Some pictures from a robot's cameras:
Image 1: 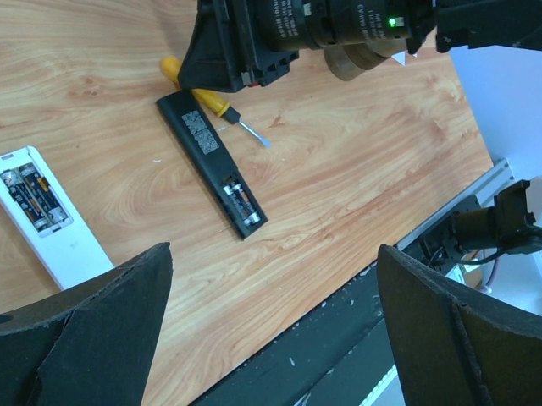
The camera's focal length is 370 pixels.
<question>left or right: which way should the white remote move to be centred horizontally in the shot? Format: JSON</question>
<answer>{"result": "right"}</answer>
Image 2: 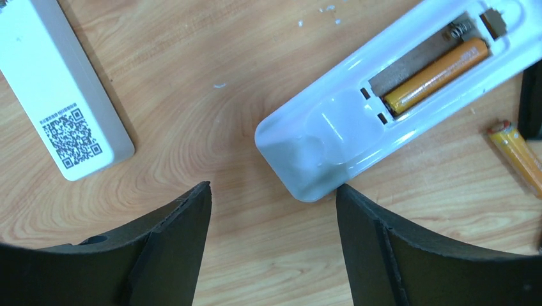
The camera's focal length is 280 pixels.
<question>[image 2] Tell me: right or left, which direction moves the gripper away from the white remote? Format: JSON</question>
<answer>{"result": "right"}</answer>
